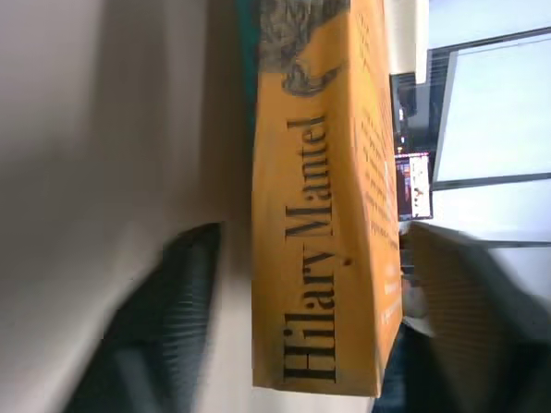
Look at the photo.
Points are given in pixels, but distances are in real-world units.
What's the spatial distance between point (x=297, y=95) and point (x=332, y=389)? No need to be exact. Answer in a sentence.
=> The 3D distance between point (x=297, y=95) and point (x=332, y=389) comes to 8 cm.
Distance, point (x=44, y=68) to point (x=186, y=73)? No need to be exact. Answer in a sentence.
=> Measured in 3D, the distance from point (x=44, y=68) to point (x=186, y=73) is 7 cm.
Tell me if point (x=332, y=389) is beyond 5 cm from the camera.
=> Yes
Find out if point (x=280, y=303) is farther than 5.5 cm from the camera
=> Yes
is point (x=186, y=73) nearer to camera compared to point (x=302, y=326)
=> No
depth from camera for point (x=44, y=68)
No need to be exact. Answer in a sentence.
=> From the lens, point (x=44, y=68) is about 9 cm away.
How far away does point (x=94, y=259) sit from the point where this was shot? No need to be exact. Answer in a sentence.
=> Point (x=94, y=259) appears at a camera distance of 10 cm.
